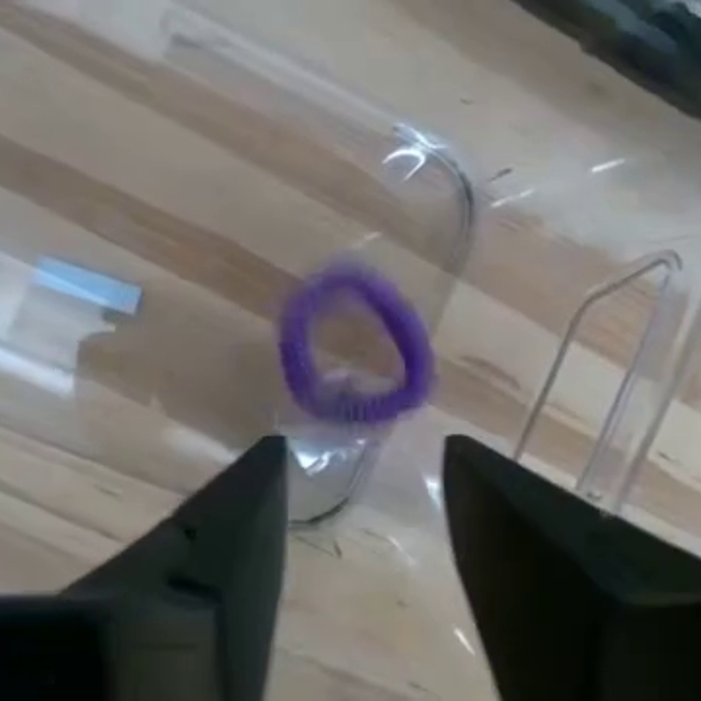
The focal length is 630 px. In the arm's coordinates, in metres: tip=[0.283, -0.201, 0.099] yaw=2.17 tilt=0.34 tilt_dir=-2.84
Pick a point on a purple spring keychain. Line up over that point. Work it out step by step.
Purple spring keychain: at (335, 405)
Spot straight below the gripper: (309, 395)
Offset right in the picture ≈ 0.009 m
Offset up in the picture ≈ -0.004 m
Picture right, in the arm's axes = (cos(yaw), sin(yaw)) = (cos(2.17), sin(2.17)) = (-0.564, 0.826)
Picture up, in the arm's axes = (-sin(yaw), cos(yaw)) = (-0.826, -0.564)
Move = offset right × picture right + offset up × picture up = 0.009 × (-0.564, 0.826) + (-0.004) × (-0.826, -0.564) = (-0.002, 0.010) m
Target = tip + move = (0.283, -0.201) + (-0.002, 0.010) = (0.281, -0.191) m
Distance to move = √((-0.002)² + 0.010²) = 0.010 m
Lined up to begin with (within 0.02 m)? 0.010 < 0.02, so yes
